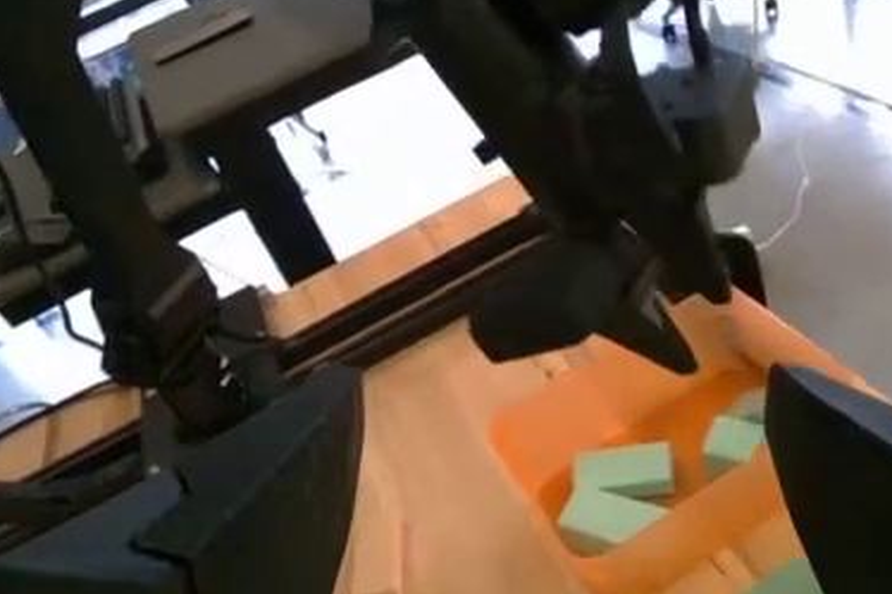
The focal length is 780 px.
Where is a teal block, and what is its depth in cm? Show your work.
Pixel: (630, 468)
Opposite edges: (573, 469), (671, 469)
Span in the image = 671 - 573 = 98 px
True span: about 6.2 cm
Depth = focal length * true span / span in the image = 780 * 6.2 / 98 = 49.3 cm
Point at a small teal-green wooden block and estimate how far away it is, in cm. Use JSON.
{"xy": [735, 437], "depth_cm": 46.0}
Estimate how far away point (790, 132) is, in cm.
239.1
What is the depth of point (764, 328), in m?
0.493
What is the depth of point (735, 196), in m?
2.214
